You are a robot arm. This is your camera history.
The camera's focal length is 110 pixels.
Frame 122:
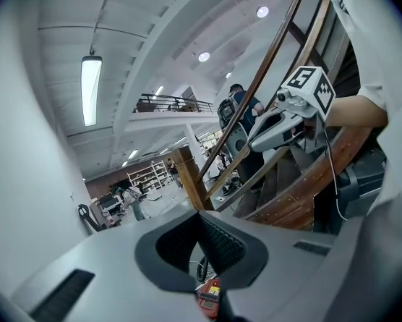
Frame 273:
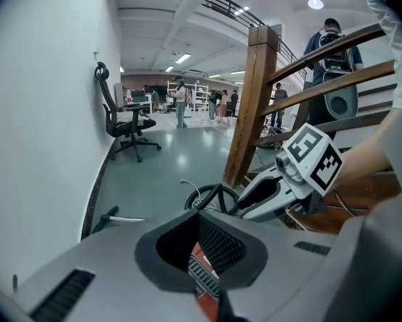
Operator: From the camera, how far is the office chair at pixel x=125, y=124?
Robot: Approximately 1.00 metres.
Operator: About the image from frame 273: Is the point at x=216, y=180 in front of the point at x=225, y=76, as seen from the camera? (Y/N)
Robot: Y
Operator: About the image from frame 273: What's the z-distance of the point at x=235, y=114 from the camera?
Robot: 4.46 metres, roughly.
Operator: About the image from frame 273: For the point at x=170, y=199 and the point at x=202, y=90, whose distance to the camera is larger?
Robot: The point at x=202, y=90 sits farther back.
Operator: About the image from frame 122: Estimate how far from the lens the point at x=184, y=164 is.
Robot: Somewhere near 1.08 metres.
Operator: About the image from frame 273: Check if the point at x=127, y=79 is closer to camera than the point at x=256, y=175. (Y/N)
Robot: N
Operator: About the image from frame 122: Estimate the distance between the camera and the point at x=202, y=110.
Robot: Roughly 5.40 metres.
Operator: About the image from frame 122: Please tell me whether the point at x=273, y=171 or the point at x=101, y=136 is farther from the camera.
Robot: The point at x=101, y=136 is more distant.
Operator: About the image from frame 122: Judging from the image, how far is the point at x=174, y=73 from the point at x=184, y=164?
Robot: Best guess: 5.33 metres.
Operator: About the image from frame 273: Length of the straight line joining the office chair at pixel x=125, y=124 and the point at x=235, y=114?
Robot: Just about 4.48 metres.
